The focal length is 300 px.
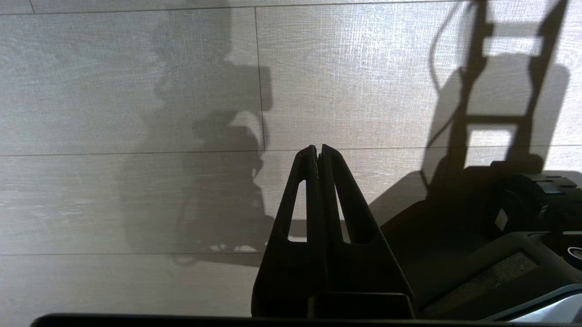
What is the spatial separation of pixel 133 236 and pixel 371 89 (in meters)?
0.472

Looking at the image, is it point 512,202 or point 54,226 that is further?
point 54,226

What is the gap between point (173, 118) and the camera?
1.422 feet

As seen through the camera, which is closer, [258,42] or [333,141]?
[258,42]

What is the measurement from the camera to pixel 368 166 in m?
0.458

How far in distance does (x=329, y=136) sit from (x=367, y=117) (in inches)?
2.41

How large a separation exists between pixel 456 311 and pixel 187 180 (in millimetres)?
397

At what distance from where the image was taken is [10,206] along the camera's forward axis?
1.660ft

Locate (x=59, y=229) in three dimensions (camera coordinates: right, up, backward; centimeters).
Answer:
(-41.9, -11.6, -52.4)

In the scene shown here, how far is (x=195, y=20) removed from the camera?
380 millimetres

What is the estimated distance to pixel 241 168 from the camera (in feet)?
1.519

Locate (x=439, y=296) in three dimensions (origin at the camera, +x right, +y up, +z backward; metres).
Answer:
(0.157, -0.141, -0.315)

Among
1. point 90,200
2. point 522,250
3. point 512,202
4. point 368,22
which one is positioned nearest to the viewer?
point 522,250

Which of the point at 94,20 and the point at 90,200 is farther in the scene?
the point at 90,200

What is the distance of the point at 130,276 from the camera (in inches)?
22.21

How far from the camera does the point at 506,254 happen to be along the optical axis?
29.3cm

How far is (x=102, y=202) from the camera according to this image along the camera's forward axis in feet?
1.628

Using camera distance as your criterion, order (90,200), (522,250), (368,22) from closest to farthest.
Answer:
(522,250)
(368,22)
(90,200)

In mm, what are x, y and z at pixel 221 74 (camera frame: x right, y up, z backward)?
(-98, 126, -407)

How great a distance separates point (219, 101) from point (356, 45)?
0.201 m

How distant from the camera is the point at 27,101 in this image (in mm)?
429

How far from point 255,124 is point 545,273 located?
362 mm

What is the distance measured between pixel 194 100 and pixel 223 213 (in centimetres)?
19.2
